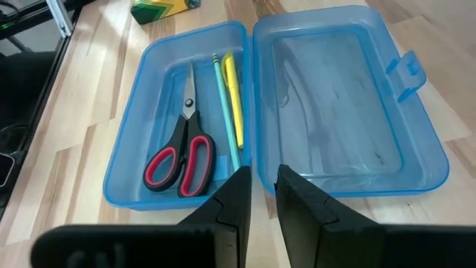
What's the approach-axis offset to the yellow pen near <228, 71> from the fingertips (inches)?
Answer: I'd say 7.9 inches.
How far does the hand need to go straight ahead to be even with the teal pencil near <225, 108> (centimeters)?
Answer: I'd say 16.5 centimeters.
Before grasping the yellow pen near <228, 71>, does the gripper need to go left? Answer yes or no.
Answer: yes
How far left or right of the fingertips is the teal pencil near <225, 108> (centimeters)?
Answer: 2.7 centimeters left to line up with the teal pencil near <225, 108>.
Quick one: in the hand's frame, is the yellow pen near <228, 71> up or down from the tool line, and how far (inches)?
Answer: The up/down offset of the yellow pen near <228, 71> from the tool axis, in the tool frame, is 1.0 inches up.
